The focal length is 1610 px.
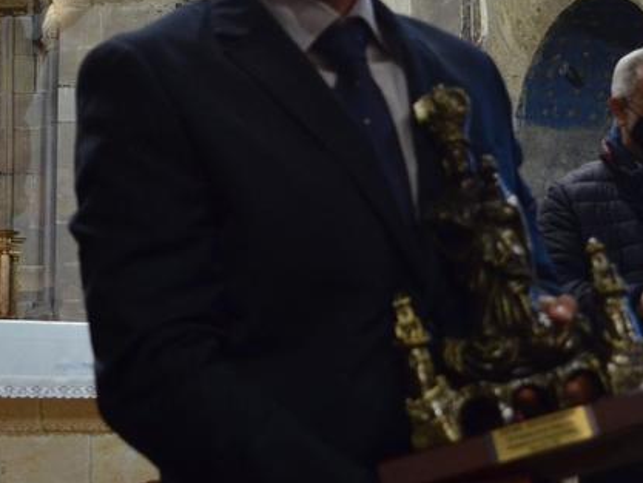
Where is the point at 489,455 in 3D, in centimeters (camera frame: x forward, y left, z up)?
(111, -12, -15)

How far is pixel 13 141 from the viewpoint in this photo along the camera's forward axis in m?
12.5

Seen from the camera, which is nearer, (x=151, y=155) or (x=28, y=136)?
(x=151, y=155)

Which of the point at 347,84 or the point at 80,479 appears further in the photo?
the point at 80,479

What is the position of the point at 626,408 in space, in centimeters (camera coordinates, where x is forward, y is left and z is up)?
(111, -21, -11)

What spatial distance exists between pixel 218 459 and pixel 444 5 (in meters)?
9.46

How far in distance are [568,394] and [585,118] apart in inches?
333

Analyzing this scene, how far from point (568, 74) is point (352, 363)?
828 cm

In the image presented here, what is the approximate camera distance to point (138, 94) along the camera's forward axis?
127cm

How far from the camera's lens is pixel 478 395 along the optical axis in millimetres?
1178

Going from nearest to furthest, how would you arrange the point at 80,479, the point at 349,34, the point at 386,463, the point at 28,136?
the point at 386,463 → the point at 349,34 → the point at 80,479 → the point at 28,136

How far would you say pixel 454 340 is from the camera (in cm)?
121

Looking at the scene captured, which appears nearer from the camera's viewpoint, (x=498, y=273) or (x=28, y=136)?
(x=498, y=273)

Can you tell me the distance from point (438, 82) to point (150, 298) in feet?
1.15

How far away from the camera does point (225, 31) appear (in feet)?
4.35

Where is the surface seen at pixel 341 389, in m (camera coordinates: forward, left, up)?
(1.21, -0.01, -0.11)

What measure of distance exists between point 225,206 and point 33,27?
11.8 m

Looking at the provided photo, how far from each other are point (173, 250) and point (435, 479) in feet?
0.87

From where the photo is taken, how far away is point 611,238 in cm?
334

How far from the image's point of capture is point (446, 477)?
1.13 m

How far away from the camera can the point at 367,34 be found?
1.39 meters

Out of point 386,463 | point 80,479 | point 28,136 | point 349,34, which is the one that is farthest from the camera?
point 28,136

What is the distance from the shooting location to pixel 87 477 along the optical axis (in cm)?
658
